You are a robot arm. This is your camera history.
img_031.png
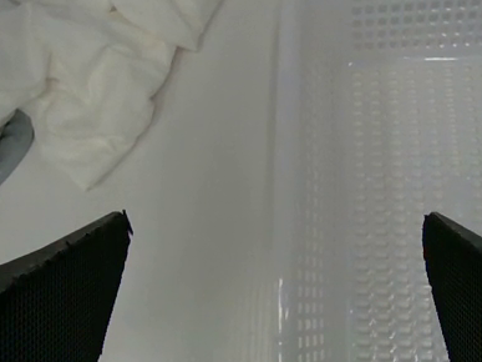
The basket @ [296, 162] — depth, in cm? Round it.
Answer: 33 cm
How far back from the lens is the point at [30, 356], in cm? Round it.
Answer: 10 cm
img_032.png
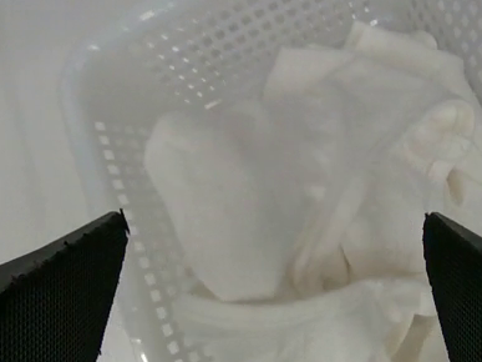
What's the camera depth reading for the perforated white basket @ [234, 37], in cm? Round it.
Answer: 34 cm
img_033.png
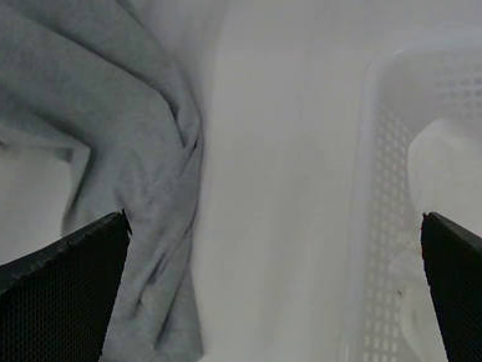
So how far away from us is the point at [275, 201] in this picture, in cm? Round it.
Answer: 50 cm
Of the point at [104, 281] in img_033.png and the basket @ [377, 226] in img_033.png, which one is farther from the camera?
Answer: the basket @ [377, 226] in img_033.png
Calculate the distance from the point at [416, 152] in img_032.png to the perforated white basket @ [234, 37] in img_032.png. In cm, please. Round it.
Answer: 16 cm
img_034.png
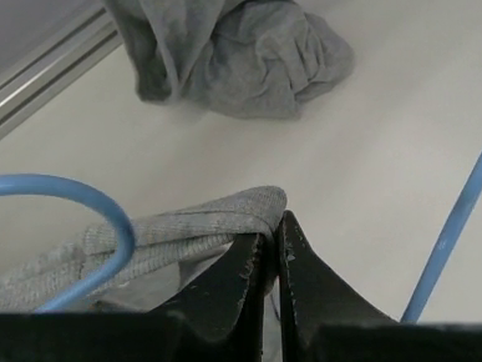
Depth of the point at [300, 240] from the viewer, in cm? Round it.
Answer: 12 cm
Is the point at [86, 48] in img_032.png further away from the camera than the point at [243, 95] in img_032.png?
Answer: no
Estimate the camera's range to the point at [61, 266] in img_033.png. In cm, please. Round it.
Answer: 11 cm
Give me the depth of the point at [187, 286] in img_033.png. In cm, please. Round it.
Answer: 50 cm
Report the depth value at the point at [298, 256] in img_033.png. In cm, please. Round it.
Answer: 46 cm
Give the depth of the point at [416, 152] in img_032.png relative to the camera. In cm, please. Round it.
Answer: 24 cm
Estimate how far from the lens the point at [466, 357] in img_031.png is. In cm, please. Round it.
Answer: 11 cm
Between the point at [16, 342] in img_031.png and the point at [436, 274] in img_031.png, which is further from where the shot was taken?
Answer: the point at [436, 274] in img_031.png
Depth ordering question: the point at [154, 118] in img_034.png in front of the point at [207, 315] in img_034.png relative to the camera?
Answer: no
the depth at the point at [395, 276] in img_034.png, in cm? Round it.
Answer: 45 cm
